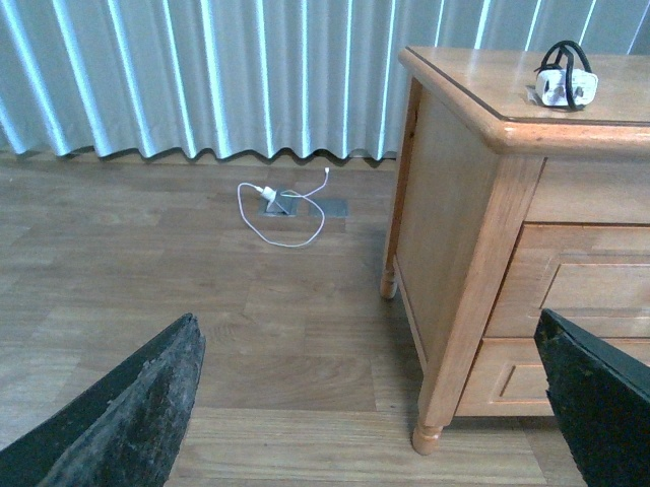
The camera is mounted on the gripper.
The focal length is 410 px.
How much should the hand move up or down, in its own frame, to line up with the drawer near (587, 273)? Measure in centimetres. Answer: 15.4 cm down
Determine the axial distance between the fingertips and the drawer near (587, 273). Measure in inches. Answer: about 10.2 in
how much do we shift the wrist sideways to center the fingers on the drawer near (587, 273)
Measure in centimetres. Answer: 25.6 cm right
